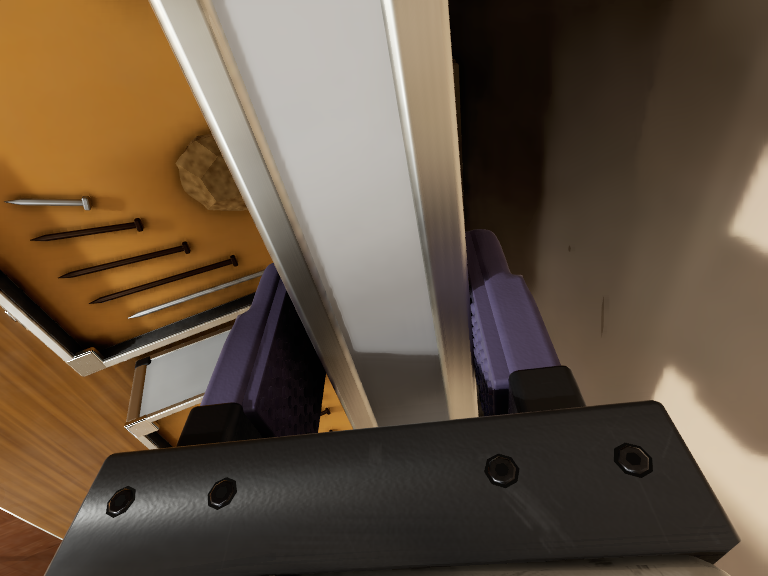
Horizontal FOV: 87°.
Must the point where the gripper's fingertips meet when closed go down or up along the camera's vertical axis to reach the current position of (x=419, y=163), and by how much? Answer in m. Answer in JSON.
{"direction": "up", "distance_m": 0.024}

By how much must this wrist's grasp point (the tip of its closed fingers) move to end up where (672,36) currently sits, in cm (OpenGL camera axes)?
(11.7, 10.4, -3.4)

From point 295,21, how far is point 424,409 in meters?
0.105

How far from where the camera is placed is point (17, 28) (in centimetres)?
28.2

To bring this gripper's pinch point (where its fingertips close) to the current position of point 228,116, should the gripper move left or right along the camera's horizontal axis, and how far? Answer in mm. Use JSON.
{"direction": "left", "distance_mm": 25}

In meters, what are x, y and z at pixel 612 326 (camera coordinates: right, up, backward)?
(0.148, -0.025, -0.262)

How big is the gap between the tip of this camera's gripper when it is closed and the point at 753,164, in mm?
149

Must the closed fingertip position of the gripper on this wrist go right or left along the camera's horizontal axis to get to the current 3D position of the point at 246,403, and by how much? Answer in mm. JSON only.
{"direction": "left", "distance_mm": 30}

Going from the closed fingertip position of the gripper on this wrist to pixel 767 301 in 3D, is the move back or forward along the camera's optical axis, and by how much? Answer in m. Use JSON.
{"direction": "forward", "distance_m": 0.034}

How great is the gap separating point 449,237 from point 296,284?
1.31 inches

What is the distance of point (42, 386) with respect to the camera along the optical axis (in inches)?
22.03

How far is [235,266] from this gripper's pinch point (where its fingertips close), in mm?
346

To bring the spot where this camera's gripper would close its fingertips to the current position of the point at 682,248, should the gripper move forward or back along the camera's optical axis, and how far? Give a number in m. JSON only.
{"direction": "forward", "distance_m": 0.063}

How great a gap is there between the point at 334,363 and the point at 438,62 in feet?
0.229

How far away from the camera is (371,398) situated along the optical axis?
0.116 metres

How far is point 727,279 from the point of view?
179mm

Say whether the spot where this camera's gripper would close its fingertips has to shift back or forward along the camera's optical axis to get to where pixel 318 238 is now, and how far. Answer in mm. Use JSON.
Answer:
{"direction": "back", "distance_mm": 52}

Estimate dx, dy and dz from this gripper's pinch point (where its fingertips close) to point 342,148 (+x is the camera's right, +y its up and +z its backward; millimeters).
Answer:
(-8, 25, 62)

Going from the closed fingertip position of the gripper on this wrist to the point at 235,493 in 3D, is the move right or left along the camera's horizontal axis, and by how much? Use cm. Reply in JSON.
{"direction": "left", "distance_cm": 2.4}

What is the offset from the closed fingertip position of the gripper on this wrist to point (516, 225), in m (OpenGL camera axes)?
(0.108, 0.052, -0.200)
